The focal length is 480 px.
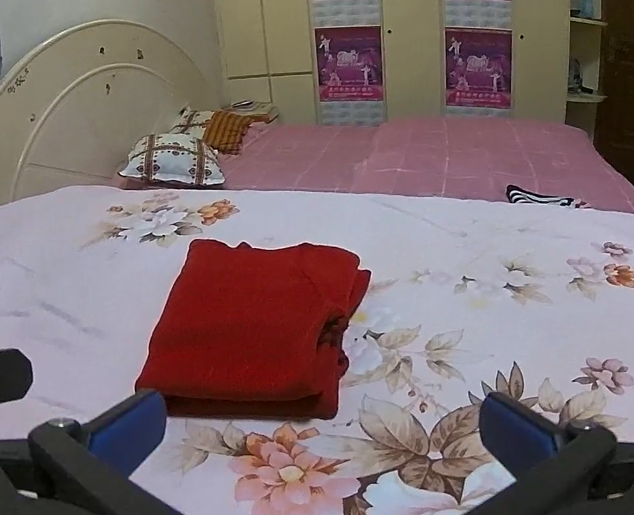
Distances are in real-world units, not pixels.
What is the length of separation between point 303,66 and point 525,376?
2.67 m

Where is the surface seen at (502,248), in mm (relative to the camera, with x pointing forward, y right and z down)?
(609, 244, -14)

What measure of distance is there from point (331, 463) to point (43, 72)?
5.301 ft

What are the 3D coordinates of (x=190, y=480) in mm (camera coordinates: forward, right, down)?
(326, -96, 166)

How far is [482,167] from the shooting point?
5.075 ft

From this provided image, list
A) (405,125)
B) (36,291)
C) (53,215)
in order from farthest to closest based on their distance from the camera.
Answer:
(405,125), (53,215), (36,291)

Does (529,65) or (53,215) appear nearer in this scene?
(53,215)

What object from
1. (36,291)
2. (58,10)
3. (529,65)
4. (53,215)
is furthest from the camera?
(529,65)

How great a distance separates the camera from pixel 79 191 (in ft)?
2.98

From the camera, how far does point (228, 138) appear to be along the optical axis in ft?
7.04

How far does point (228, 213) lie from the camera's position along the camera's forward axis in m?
0.76

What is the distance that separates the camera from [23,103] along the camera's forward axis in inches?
51.52

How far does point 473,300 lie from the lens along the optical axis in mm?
512

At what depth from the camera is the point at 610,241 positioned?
0.60 meters

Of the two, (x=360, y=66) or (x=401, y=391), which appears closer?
(x=401, y=391)

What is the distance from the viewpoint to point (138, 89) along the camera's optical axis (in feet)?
6.37

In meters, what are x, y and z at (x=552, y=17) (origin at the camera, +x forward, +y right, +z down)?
(2.272, 1.316, -1.382)

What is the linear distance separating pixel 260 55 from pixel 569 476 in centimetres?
298.6

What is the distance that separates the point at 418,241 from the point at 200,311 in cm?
32.1

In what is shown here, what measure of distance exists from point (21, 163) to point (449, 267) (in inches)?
54.91

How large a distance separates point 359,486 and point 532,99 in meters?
2.77

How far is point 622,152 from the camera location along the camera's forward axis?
2890 millimetres

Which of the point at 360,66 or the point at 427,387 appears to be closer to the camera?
the point at 427,387
